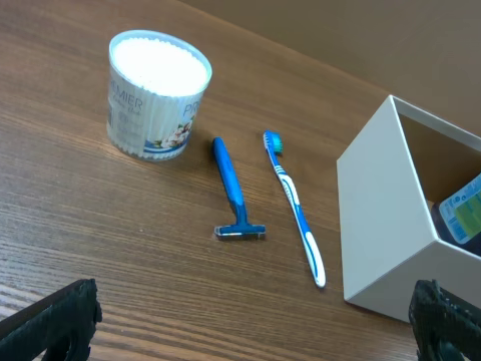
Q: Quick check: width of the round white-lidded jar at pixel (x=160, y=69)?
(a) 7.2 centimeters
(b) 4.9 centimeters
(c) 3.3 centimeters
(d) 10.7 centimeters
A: a
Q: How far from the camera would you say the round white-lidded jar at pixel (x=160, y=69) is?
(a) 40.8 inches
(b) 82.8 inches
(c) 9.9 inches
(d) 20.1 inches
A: c
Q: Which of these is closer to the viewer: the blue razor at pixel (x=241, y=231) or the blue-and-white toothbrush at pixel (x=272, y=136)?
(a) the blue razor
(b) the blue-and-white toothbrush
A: a
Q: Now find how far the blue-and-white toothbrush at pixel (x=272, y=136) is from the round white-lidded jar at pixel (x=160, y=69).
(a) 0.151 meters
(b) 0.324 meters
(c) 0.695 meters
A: a
